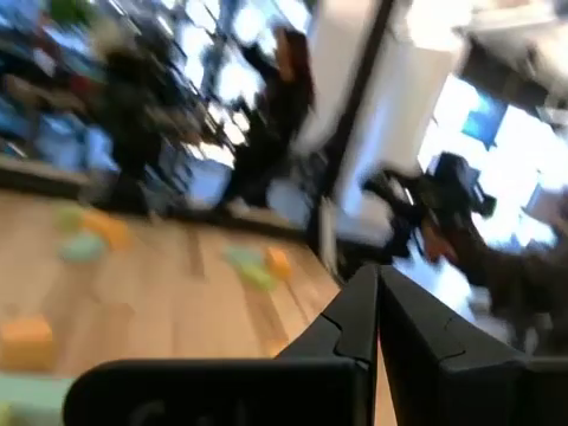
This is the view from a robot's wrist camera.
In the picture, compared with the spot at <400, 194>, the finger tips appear lower.
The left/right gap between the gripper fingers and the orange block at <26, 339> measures 26.1 cm left.
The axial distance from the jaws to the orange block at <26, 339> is 15.4 cm.
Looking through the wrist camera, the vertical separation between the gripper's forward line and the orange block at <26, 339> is 14.0 cm down.
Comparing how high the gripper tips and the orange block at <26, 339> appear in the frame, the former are higher.
